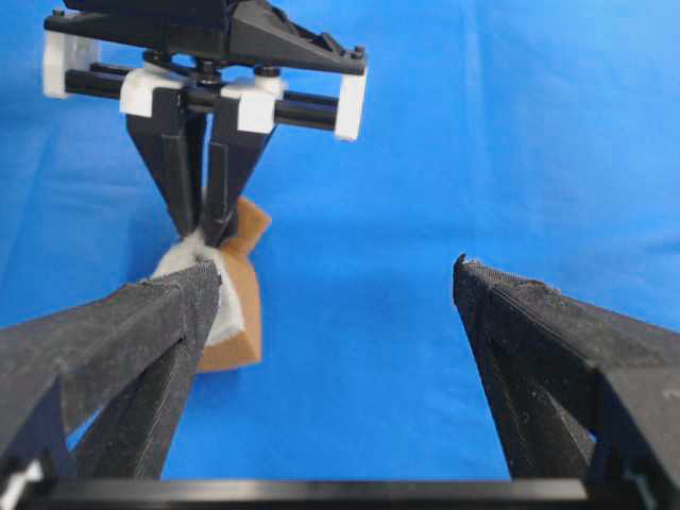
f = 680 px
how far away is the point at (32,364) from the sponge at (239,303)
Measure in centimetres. 20.8 centimetres
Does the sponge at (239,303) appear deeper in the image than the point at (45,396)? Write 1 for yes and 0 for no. 1
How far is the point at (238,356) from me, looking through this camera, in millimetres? 310 millimetres
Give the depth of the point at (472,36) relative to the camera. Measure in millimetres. 479 millimetres
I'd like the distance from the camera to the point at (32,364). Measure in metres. 0.095 metres
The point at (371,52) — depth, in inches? 18.4 inches
